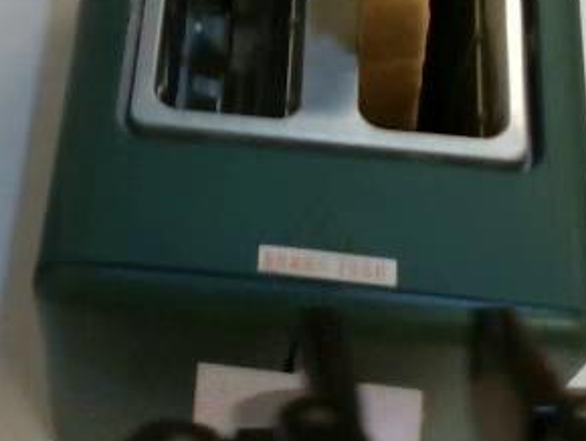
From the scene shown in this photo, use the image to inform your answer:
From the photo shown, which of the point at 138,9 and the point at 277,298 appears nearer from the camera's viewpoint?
the point at 277,298

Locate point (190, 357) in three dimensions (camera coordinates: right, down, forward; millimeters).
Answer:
(-24, 32, 287)

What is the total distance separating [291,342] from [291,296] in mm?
16

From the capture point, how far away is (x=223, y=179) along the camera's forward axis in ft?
0.894

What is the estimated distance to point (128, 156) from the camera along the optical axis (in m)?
0.272

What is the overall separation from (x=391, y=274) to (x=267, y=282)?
27 mm

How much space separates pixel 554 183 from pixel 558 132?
1.4 cm

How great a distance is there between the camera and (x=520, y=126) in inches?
11.29

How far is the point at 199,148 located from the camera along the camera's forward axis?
27.5 centimetres

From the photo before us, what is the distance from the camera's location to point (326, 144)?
27.8cm

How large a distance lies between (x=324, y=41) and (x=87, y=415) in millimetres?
125

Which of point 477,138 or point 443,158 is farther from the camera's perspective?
point 477,138

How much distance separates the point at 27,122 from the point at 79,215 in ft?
0.649

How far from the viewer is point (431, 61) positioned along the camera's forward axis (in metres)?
0.349

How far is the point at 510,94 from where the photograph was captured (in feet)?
0.952

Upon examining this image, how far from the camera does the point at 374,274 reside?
0.266 metres

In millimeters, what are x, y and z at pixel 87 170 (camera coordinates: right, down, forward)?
(-46, -11, 271)

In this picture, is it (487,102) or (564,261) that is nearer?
(564,261)

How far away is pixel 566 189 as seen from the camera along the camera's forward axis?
0.927ft

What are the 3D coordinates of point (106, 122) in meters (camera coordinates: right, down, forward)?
(-0.043, -0.022, 0.276)

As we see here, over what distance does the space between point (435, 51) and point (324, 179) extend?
0.296ft
